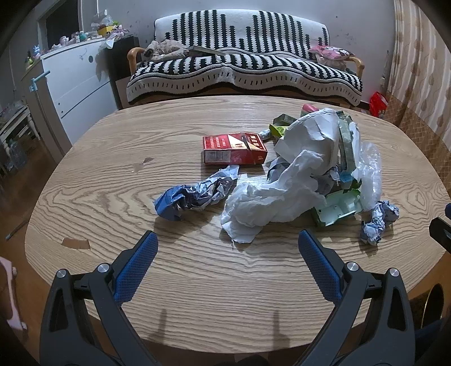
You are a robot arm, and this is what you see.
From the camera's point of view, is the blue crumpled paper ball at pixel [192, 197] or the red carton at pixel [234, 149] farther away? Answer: The red carton.
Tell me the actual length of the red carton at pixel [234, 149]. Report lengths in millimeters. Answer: 88 mm.
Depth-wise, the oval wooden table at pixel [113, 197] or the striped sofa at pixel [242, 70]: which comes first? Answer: The oval wooden table.
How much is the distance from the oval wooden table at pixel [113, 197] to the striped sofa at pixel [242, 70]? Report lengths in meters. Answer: 0.926 m.
